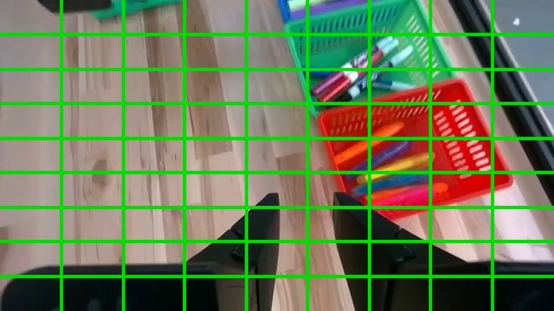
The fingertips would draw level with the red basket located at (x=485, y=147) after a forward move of 15.9cm.
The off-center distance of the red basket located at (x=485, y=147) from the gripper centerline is 18.3cm right.
